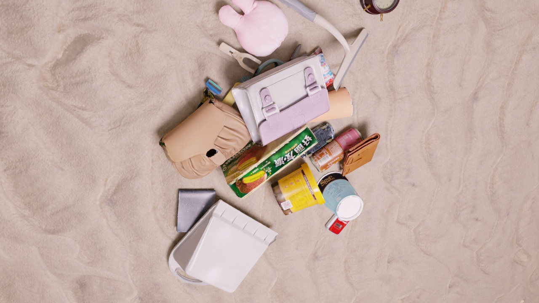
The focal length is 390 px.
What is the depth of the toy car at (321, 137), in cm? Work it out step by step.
Edges: (301, 156), (334, 133)
Real size ≈ 10.9 cm
Apparent size = √((334 − 301)² + (156 − 133)²) = 40 px
Distance from the camera = focal length × real size ÷ apparent size = 390 × 10.9 ÷ 40 = 106.3 cm
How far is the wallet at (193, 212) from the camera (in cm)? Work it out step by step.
Edges: (186, 188), (186, 232)
Real size ≈ 11.6 cm
Apparent size = 232 − 188 = 44 px
Distance from the camera = focal length × real size ÷ apparent size = 390 × 11.6 ÷ 44 = 102.8 cm
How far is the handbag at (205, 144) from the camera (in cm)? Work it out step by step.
Edges: (174, 166), (238, 112)
Real size ≈ 19.8 cm
Apparent size = √((238 − 174)² + (166 − 112)²) = 84 px
Distance from the camera = focal length × real size ÷ apparent size = 390 × 19.8 ÷ 84 = 91.9 cm
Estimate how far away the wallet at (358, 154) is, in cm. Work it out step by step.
Edges: (378, 133), (343, 175)
Real size ≈ 14.9 cm
Apparent size = √((378 − 343)² + (175 − 133)²) = 55 px
Distance from the camera = focal length × real size ÷ apparent size = 390 × 14.9 ÷ 55 = 105.7 cm
